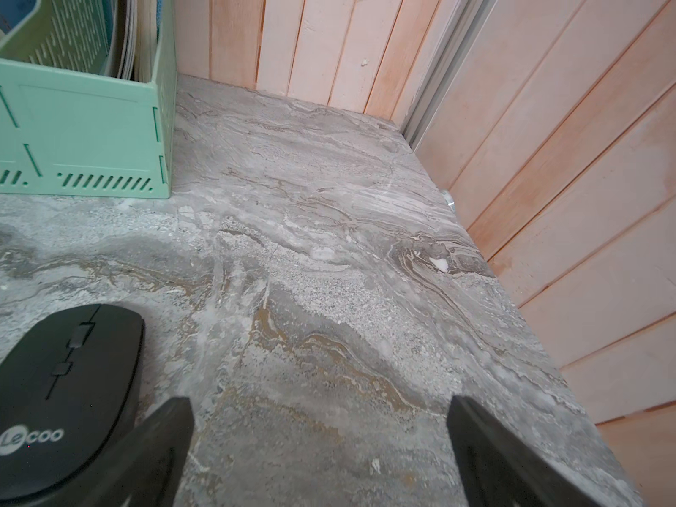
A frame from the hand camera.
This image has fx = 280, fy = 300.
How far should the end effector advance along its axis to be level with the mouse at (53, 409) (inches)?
0.7 inches
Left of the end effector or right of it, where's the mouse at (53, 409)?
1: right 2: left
2: left
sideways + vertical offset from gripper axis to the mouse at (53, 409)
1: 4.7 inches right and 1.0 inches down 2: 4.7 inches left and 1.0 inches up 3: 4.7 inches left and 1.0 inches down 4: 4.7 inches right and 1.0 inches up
3: 4.7 inches left and 1.0 inches down
